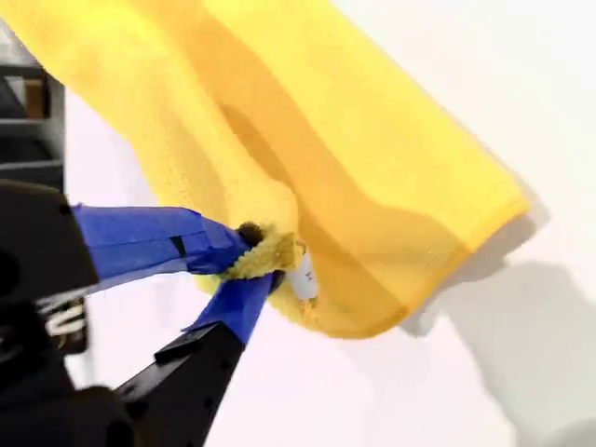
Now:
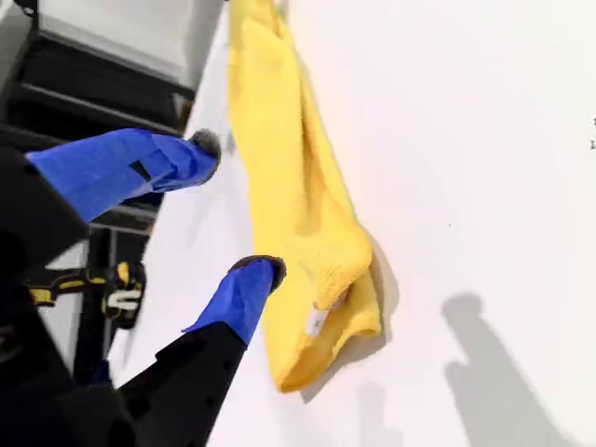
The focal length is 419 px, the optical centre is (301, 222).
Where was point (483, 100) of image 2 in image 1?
out of view
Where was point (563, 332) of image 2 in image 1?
out of view
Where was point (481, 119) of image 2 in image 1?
out of view
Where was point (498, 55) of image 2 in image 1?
out of view
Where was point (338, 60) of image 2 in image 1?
out of view
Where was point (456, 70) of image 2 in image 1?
out of view
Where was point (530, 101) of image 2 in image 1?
out of view
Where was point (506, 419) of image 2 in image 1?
out of view
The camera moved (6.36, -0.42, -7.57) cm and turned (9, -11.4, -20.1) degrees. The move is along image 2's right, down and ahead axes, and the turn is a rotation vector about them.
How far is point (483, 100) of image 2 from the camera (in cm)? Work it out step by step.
Same point in image 1: out of view, so can't triangulate
Depth by eye ≈ 19.4 cm
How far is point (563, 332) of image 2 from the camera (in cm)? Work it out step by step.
Same point in image 1: out of view, so can't triangulate
Depth by eye ≈ 14.6 cm
